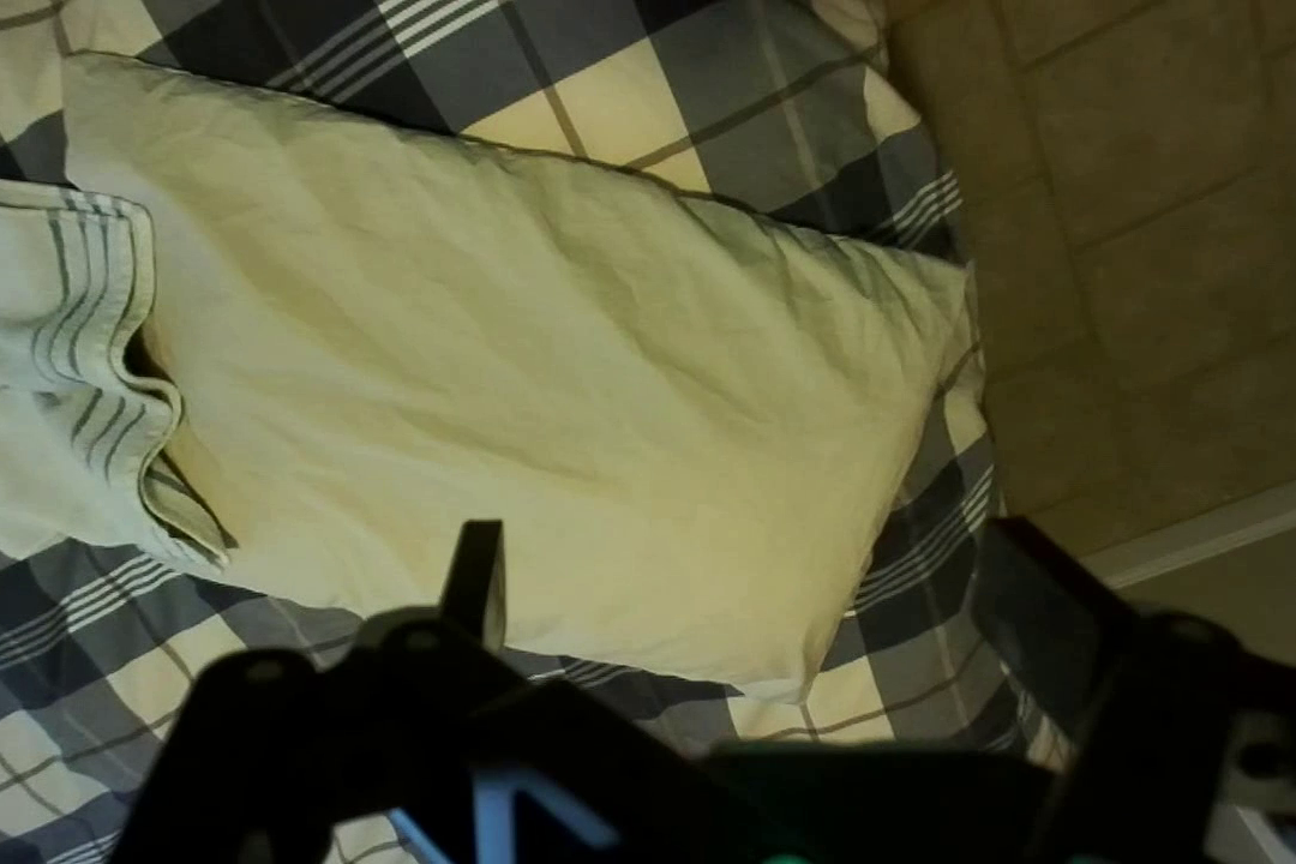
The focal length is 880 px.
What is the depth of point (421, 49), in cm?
62.0
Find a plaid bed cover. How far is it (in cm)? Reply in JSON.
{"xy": [1, 667], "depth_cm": 93.9}
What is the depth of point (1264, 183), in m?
1.359
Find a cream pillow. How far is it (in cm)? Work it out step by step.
Pixel: (475, 334)
Opposite edges: (151, 316), (896, 484)
Span in the image = √((896 - 151)² + (484 - 316)²) = 764 px
Physical span ≈ 60.1 cm
Distance from the camera = focal length · physical span / span in the image = 880 · 60.1 / 764 = 69.2 cm
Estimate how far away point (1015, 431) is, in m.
1.591
